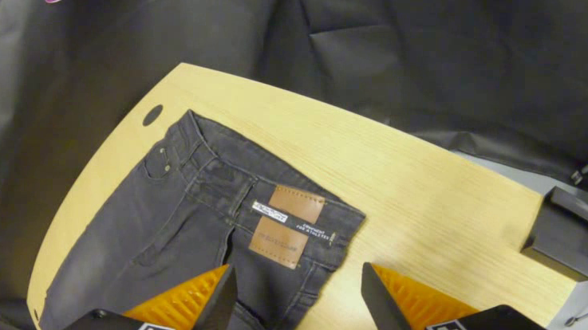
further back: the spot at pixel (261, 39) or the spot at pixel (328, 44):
spot at pixel (328, 44)
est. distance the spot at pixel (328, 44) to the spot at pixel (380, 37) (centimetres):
13.2
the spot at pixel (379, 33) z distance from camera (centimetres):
52.6
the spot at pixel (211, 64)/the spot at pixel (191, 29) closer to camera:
spot at pixel (191, 29)
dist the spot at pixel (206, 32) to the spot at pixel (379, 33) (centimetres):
40.3
